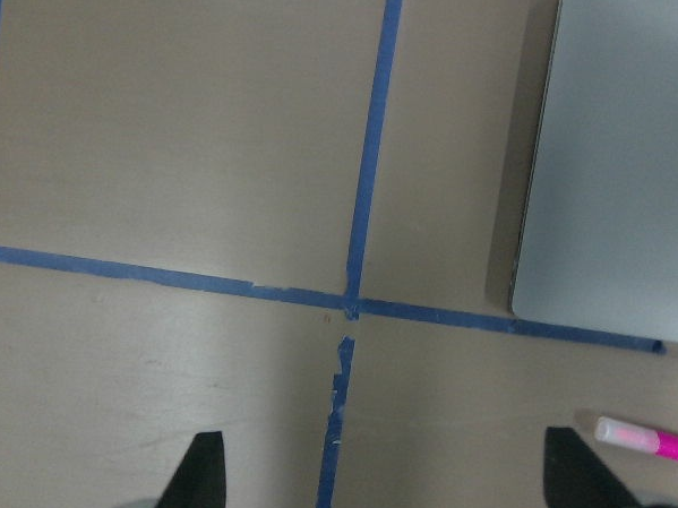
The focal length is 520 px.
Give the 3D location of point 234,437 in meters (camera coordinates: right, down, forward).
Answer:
(-0.067, 0.119, 0.340)

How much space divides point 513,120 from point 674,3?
12.2cm

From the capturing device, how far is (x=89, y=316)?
0.33 meters

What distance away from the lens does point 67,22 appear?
321 millimetres

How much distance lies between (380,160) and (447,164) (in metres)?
0.04

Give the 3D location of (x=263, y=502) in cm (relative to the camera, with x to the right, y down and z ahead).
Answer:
(-5.0, 16.3, 34.3)

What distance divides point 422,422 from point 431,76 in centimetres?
22.2

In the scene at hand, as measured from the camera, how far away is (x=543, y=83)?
1.086 ft

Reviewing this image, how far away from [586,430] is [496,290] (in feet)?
0.37

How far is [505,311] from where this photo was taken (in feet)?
1.11

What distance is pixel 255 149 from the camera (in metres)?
0.33

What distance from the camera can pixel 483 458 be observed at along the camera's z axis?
0.34m

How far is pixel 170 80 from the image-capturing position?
32.5 centimetres

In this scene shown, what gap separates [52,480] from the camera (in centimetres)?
33.8

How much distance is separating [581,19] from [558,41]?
1.9 centimetres

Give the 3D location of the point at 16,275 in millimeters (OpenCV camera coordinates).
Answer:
(-203, 14, 330)

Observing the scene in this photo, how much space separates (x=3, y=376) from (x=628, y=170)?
0.42m

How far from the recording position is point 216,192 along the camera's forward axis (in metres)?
0.33
